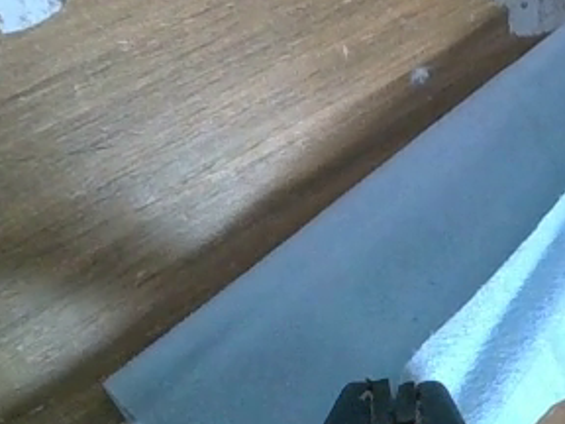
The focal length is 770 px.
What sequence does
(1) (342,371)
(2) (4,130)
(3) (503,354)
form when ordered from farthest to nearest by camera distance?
1. (3) (503,354)
2. (1) (342,371)
3. (2) (4,130)

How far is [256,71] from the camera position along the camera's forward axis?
104 millimetres

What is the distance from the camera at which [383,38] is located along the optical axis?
114 millimetres

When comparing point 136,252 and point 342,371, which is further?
point 342,371

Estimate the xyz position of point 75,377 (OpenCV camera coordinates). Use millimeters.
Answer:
(-25, 20, 101)

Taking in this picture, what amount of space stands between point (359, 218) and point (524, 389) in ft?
0.200

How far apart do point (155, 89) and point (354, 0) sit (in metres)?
0.032

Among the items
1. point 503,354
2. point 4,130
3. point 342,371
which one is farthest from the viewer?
point 503,354

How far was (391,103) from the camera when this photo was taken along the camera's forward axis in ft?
0.388

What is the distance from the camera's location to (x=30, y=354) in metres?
0.097

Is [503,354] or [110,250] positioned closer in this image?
[110,250]

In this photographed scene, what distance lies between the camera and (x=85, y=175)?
0.095 metres

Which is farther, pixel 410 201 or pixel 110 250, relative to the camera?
pixel 410 201

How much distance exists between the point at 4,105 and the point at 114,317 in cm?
3.0

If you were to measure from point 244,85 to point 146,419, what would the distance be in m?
0.046

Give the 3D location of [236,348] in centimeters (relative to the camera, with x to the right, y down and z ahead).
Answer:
(-0.6, 1.9, 11.1)

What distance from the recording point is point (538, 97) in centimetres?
13.5

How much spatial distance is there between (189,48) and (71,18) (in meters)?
0.015

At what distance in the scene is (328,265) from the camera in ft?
0.387

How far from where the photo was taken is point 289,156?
110mm

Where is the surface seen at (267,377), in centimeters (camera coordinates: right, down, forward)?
(-0.2, 2.4, 11.5)

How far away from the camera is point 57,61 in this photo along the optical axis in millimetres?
90

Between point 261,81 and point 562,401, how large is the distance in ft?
0.354
